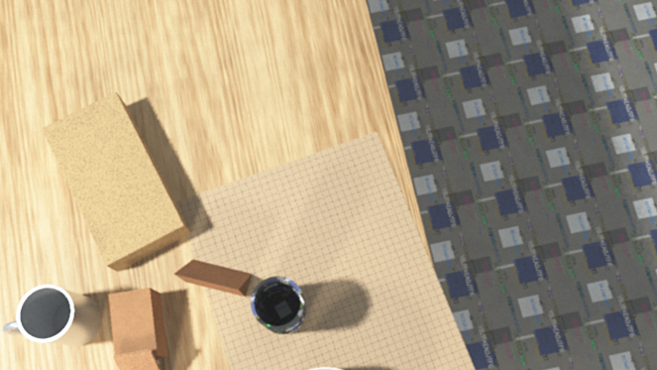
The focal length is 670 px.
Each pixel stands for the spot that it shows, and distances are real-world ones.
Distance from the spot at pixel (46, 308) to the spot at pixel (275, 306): 30.7 centimetres
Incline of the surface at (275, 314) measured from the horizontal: 0°
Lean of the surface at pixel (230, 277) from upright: 23°
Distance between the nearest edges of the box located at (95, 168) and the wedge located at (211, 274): 3.5 centimetres
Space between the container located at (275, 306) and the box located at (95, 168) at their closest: 14.0 centimetres
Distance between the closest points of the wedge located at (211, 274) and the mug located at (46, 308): 12.3 centimetres
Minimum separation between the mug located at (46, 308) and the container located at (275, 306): 21.9 centimetres
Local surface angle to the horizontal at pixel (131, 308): 0°
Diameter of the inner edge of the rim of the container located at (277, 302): 5.8 centimetres
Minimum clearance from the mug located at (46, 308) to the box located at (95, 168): 5.0 centimetres
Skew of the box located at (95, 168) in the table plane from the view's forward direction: 29°
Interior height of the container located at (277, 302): 10.9 centimetres
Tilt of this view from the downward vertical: 16°
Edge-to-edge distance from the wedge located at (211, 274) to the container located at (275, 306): 2.4 centimetres
